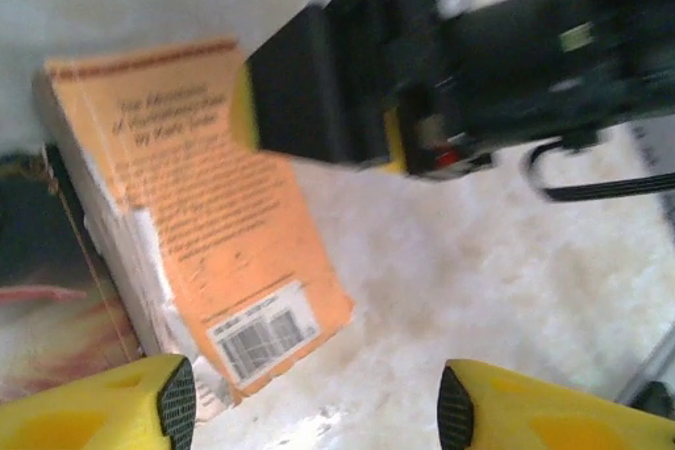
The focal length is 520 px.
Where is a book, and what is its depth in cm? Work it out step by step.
Pixel: (205, 234)
Opposite edges: (126, 53), (271, 377)
Apparent span = √((271 − 126)² + (377 − 53)²) = 355 px
True span ≈ 17.1 cm
Distance from the camera = focal length × true span / apparent span = 520 × 17.1 / 355 = 25.0 cm
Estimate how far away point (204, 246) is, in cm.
25.0
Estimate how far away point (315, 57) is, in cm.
18.1
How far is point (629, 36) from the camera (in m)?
0.162
